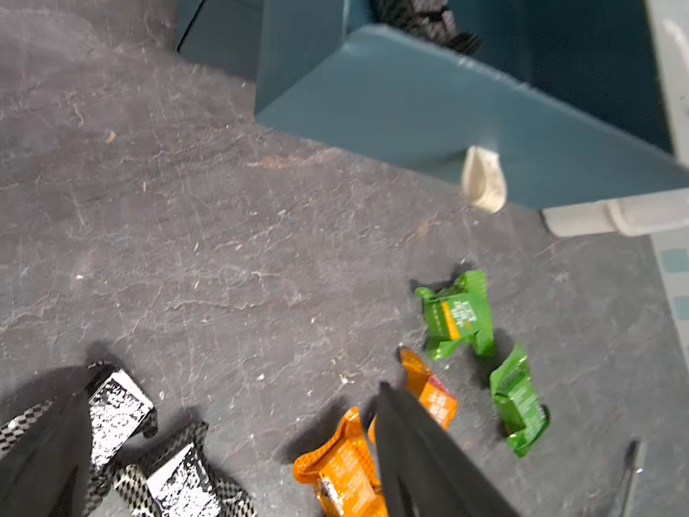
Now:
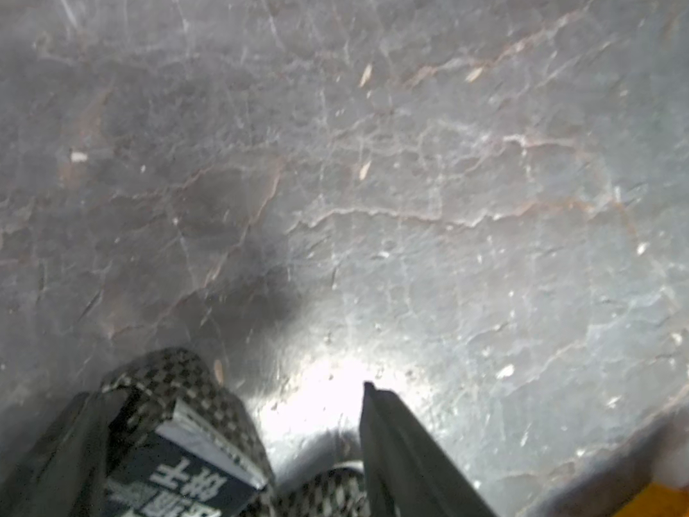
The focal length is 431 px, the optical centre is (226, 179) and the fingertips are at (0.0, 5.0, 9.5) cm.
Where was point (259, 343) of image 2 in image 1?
[152, 361]
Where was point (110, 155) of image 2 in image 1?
[92, 276]
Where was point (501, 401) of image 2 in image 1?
[259, 392]
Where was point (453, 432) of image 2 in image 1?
[240, 408]
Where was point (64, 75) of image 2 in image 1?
[76, 244]
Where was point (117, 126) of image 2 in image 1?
[96, 264]
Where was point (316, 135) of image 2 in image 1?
[177, 270]
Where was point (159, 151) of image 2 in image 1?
[113, 275]
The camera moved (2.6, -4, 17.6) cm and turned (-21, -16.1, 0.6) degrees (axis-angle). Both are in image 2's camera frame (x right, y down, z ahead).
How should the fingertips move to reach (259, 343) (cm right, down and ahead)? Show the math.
Same point in image 1: (152, 361)
Lens distortion: small, but non-square pixels can throw off triangulation
Depth by eye ≈ 12.1 cm
Right of the camera ≈ 0.9 cm
Down from the camera ≈ 4.3 cm
From the fingertips = (right, down, depth) − fingertips = (0.9, 4.3, 12.1) − (0.0, 5.0, 9.5) = (0.9, -0.7, 2.6) cm
Is that point where the fingertips would close? no
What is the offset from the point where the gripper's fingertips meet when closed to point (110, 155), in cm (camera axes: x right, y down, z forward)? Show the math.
Same point in image 1: (92, 276)
Lens distortion: small
Corrected for the turn = (92, 276) rotated by (21, 16.1, -0.6) degrees = (220, 115)
Parallax in x = 220 − 110 = 110 px
Pixels from centre = 220 − 226 = -6 px
Depth = (focal length × move right − pixels from centre × move ahead) ÷ parallax = (431 × 2.6 − (-6) × 17.6) ÷ 110 = (1120.6 − (-105.6)) ÷ 110 = 1226.2 ÷ 110 = 11.1 cm
Right of the camera = (x − centre x) × depth ÷ focal length = (110 − 226) × 11.1 ÷ 431 = -3.0 cm
Down from the camera = (y − centre y) × depth ÷ focal length = (155 − 179) × 11.1 ÷ 431 = -0.6 cm
From the fingertips = (right, down, depth) − fingertips = (-3.0, -0.6, 11.1) − (0.0, 5.0, 9.5) = (-3.0, -5.6, 1.6) cm
Is that point where the fingertips would close? no
